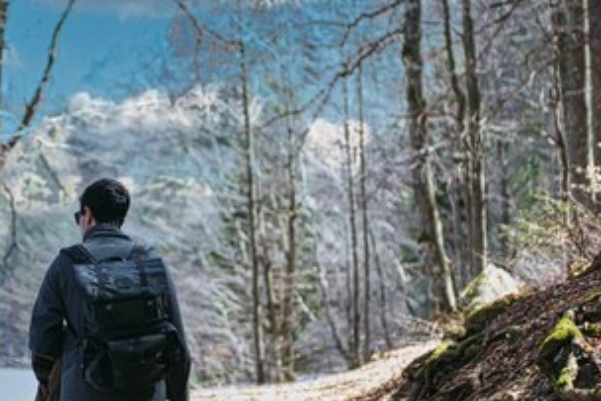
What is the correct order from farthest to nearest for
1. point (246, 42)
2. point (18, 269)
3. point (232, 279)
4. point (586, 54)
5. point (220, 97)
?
point (18, 269) → point (232, 279) → point (220, 97) → point (246, 42) → point (586, 54)

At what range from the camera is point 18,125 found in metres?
16.7

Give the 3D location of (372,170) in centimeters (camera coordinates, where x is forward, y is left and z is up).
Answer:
(3476, -226, 92)

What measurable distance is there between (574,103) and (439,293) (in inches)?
181

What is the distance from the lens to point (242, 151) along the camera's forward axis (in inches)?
1362

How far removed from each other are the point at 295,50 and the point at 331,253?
19362mm

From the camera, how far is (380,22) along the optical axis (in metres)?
25.8

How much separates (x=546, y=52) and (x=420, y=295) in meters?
17.0

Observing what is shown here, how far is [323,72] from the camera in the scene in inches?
886

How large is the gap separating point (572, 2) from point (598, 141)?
3238mm

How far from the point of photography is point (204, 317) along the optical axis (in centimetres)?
4070

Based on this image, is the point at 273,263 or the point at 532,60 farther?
the point at 273,263

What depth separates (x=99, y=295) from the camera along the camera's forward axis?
4.67 m

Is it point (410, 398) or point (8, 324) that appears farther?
point (8, 324)

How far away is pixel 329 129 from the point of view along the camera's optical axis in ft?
160

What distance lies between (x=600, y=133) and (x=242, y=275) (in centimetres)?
2771

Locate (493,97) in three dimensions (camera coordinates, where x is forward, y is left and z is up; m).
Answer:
(30.53, -5.26, 2.79)

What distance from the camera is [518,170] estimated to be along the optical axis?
120 feet

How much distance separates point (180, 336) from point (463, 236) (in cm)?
3198

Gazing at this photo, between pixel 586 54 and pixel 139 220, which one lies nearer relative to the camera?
pixel 586 54

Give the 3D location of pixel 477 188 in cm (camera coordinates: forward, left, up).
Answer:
(1957, -311, 20)

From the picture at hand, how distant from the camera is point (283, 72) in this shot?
33159 mm

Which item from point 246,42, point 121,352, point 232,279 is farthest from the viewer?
point 232,279
